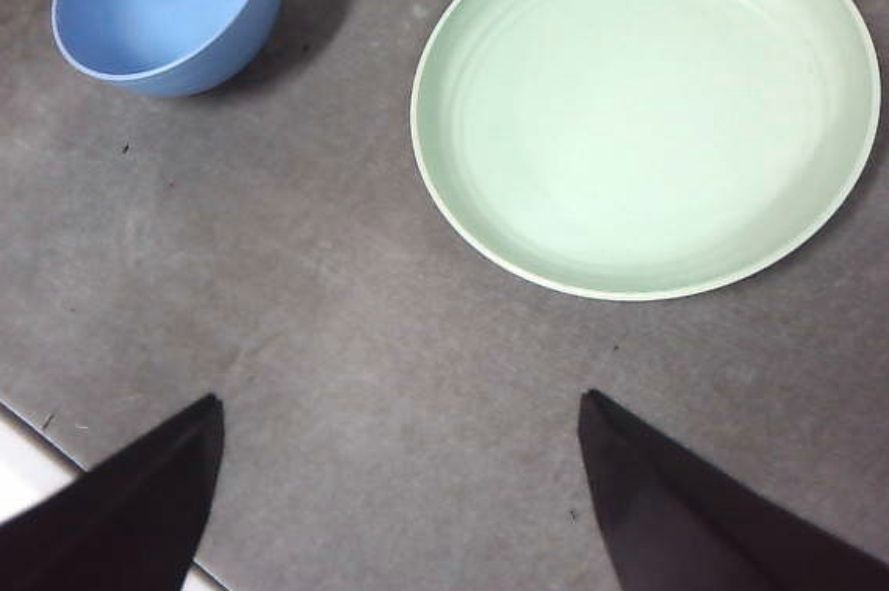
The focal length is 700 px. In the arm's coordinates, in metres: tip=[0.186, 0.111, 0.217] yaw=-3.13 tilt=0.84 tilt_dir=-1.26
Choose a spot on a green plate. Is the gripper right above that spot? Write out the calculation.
Green plate: pixel (647, 93)
Spot straight below the gripper: (543, 503)
Error right in the picture ≈ 0.063 m
Error up in the picture ≈ 0.184 m
Picture right, in the arm's axes = (cos(yaw), sin(yaw)) = (cos(-3.13), sin(-3.13)) = (-1.000, -0.012)
Picture up, in the arm's axes = (-sin(yaw), cos(yaw)) = (0.012, -1.000)
Move = error right * picture right + error up * picture up = 0.063 * (-1.000, -0.012) + 0.184 * (0.012, -1.000) = (-0.061, -0.185) m
Target = tip + move = (0.186, 0.111) + (-0.061, -0.185) = (0.125, -0.074) m
Distance to move = sqrt((-0.061)^2 + (-0.185)^2) = 0.195 m
Lined up (within 0.02 m)? 0.195 >= 0.02, so no
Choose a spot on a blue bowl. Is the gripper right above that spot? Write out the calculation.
Blue bowl: pixel (163, 14)
Spot straight below the gripper: (543, 503)
Error right in the picture ≈ -0.202 m
Error up in the picture ≈ 0.275 m
Picture right, in the arm's axes = (cos(yaw), sin(yaw)) = (cos(-3.13), sin(-3.13)) = (-1.000, -0.012)
Picture up, in the arm's axes = (-sin(yaw), cos(yaw)) = (0.012, -1.000)
Move = error right * picture right + error up * picture up = -0.202 * (-1.000, -0.012) + 0.275 * (0.012, -1.000) = (0.205, -0.273) m
Target = tip + move = (0.186, 0.111) + (0.205, -0.273) = (0.391, -0.162) m
Distance to move = sqrt(0.205^2 + (-0.273)^2) = 0.341 m
Lined up (within 0.02 m)? 0.341 >= 0.02, so no
